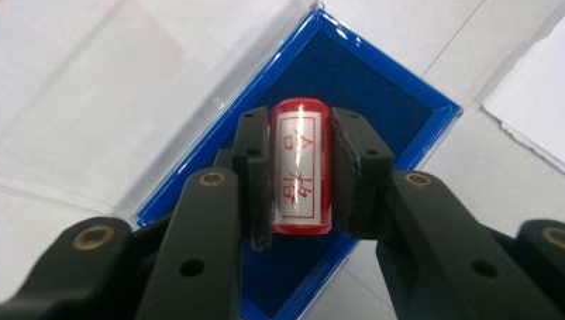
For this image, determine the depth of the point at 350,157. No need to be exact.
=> approx. 9 cm
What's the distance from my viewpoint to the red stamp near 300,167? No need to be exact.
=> approx. 10 cm
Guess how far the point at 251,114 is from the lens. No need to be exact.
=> approx. 11 cm
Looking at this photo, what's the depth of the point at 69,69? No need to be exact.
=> approx. 16 cm
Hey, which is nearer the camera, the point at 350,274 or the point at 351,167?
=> the point at 351,167
